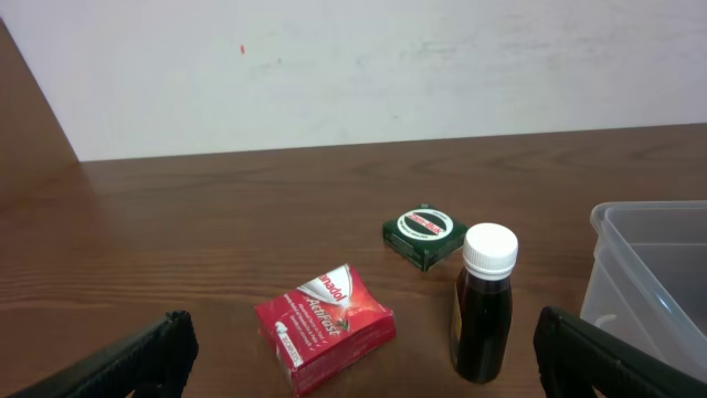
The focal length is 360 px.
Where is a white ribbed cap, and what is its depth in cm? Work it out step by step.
Pixel: (489, 241)
Edge pixels: (490, 223), (490, 280)
Apparent size = 280 - 223 = 57 px
Actual size: about 3.4 cm
Depth = focal length * actual size / apparent size = 360 * 3.4 / 57 = 21.5 cm
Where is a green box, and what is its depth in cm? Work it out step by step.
Pixel: (423, 233)
Edge pixels: (401, 215), (450, 253)
Apparent size = sqrt((450 - 401)^2 + (253 - 215)^2) = 62 px
Actual size: about 6.4 cm
Depth = focal length * actual size / apparent size = 360 * 6.4 / 62 = 37.2 cm
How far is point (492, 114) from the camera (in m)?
0.586
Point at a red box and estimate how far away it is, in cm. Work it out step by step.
Pixel: (325, 322)
Edge pixels: (276, 352), (375, 300)
Apparent size = sqrt((375 - 276)^2 + (352 - 300)^2) = 112 px
Actual size: about 8.1 cm
Depth = focal length * actual size / apparent size = 360 * 8.1 / 112 = 26.0 cm
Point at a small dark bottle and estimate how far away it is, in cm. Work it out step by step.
Pixel: (482, 311)
Edge pixels: (454, 300), (510, 305)
Apparent size = sqrt((510 - 454)^2 + (305 - 300)^2) = 56 px
Actual size: about 3.4 cm
Depth = focal length * actual size / apparent size = 360 * 3.4 / 56 = 21.9 cm
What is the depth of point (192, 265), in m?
0.388
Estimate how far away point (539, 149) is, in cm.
54.8
